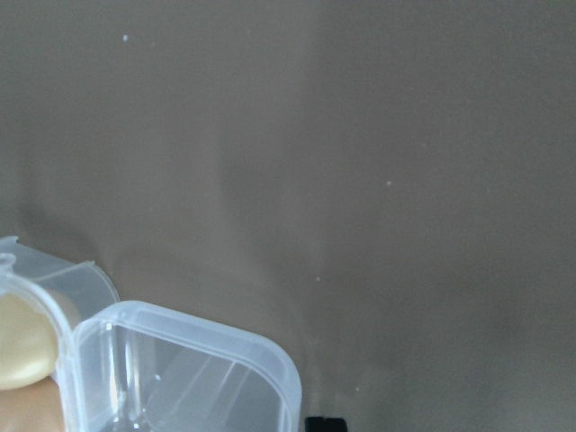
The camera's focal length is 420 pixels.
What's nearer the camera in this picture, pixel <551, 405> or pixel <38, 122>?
pixel <551, 405>
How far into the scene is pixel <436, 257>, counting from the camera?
14 centimetres
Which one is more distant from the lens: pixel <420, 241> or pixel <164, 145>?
pixel <164, 145>
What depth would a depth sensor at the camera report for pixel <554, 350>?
13 centimetres
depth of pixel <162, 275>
20 centimetres
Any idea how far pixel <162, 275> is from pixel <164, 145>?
6 centimetres
